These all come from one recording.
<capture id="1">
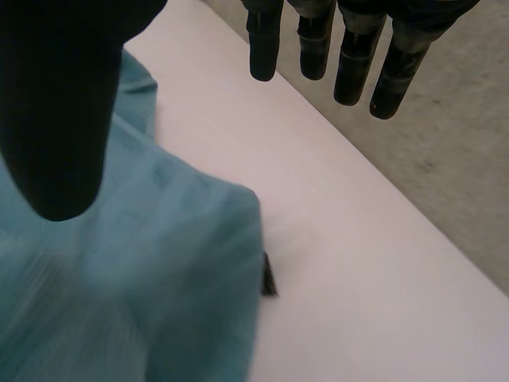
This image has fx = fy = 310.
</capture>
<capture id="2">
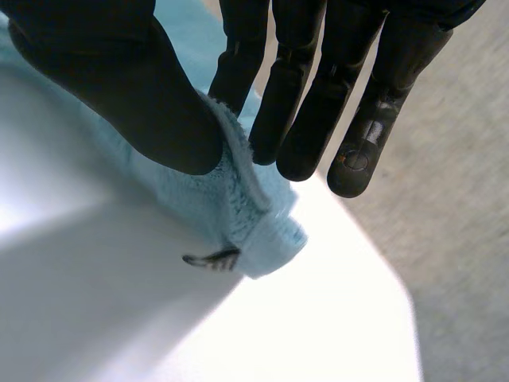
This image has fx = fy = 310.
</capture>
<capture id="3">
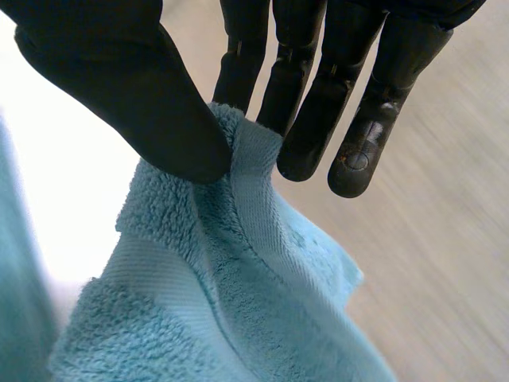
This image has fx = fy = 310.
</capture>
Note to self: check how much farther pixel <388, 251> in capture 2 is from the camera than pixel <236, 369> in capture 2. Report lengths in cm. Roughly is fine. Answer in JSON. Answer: {"value_cm": 41}
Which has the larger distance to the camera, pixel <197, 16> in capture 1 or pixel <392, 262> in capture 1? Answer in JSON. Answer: {"value": "pixel <197, 16> in capture 1"}
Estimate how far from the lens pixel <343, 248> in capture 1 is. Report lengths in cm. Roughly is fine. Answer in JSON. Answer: {"value_cm": 47}
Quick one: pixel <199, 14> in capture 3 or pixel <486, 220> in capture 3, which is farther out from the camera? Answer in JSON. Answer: {"value": "pixel <199, 14> in capture 3"}
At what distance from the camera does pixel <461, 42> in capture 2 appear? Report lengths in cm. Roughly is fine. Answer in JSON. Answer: {"value_cm": 53}
